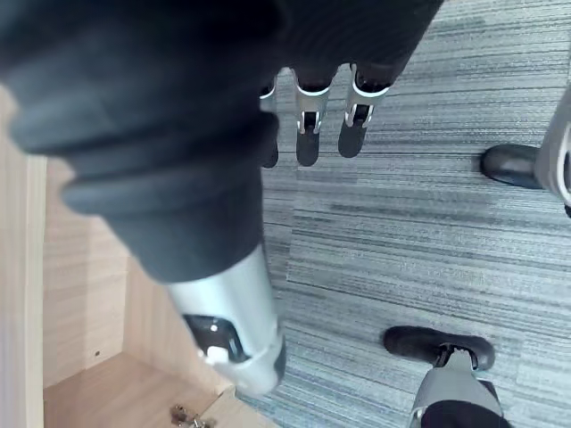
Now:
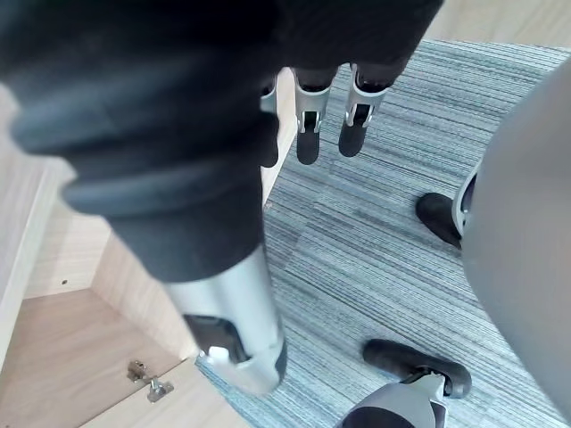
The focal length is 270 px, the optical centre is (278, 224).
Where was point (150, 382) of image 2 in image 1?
[193, 422]
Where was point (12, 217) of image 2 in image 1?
[15, 307]
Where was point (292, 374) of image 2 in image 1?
[325, 377]
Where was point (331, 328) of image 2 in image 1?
[346, 321]
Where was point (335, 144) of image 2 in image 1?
[294, 151]
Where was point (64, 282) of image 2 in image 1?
[97, 353]
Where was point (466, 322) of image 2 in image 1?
[467, 276]
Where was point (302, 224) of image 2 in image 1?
[288, 233]
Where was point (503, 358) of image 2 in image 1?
[516, 299]
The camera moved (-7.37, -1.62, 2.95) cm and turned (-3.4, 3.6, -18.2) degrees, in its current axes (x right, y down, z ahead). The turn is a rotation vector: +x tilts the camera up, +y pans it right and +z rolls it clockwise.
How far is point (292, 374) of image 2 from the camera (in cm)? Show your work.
Match in image 1: (325, 377)
Lens distortion: small
Corrected for the turn = (325, 377) rotated by (3.4, -3.6, 18.2) degrees = (261, 360)
Shift in x = 261 - 292 = -31 px
Pixels from centre = 261 - 278 = -17 px
Depth = (focal length × move right - pixels from centre × move ahead) / shift = (270 × (-7.37) - (-17) × 2.95) / (-31) = (-1989.9 - (-50.15)) / (-31) = -1939.75 / (-31) = 62.6 cm
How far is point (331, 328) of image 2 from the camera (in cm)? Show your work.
Match in image 1: (346, 321)
Lens distortion: small
Corrected for the turn = (346, 321) rotated by (3.4, -3.6, 18.2) degrees = (297, 316)
Shift in x = 297 - 331 = -34 px
Pixels from centre = 297 - 278 = 19 px
Depth = (focal length × move right - pixels from centre × move ahead) / shift = (270 × (-7.37) - 19 × 2.95) / (-34) = (-1989.9 - 56.05) / (-34) = -2045.95 / (-34) = 60.2 cm
